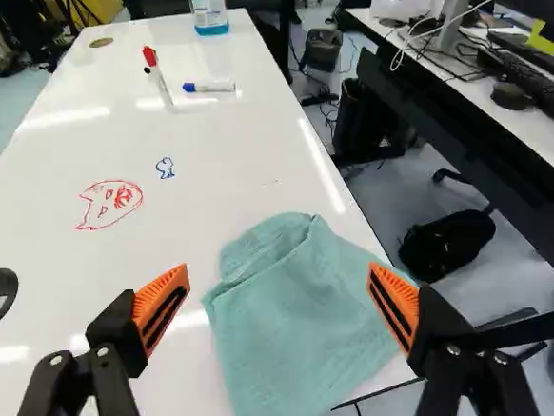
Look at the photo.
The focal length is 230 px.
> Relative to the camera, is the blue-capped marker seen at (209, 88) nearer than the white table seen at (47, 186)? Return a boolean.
false
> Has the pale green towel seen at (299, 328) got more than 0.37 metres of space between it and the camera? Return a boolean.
false
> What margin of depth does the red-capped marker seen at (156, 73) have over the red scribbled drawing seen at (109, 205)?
0.095 metres
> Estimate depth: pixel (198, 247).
0.299 metres
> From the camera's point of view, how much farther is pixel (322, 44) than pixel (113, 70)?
1.155 metres
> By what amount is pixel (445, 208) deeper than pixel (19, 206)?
0.973 metres
